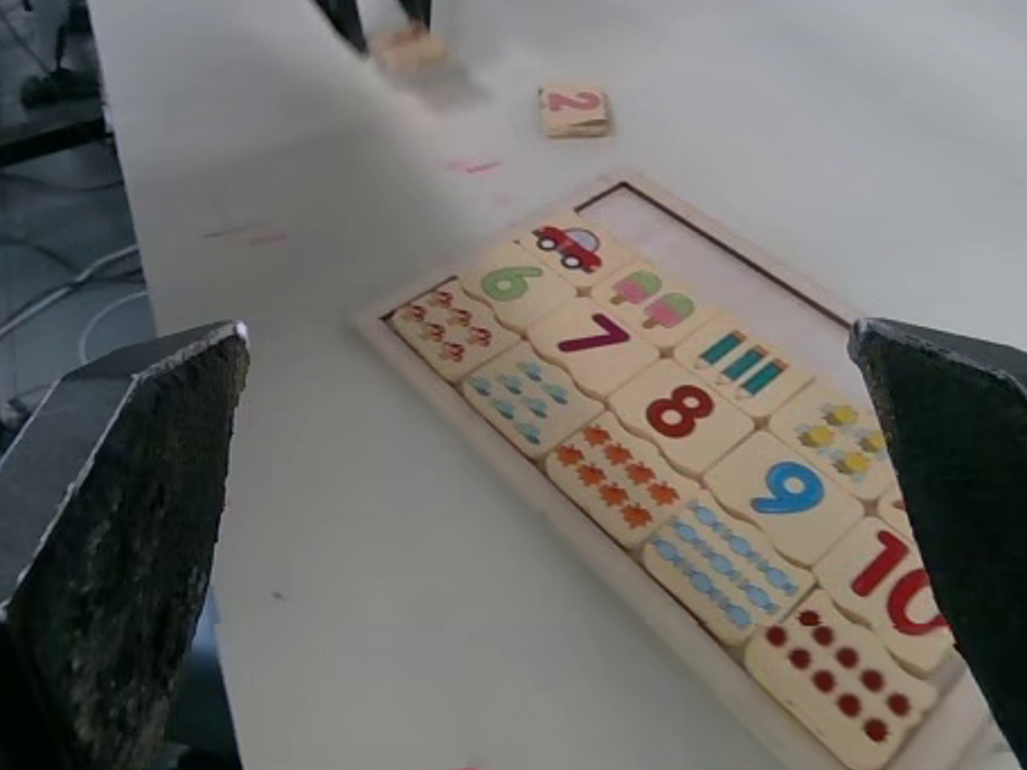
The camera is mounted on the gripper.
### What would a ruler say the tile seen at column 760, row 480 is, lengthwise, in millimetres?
34

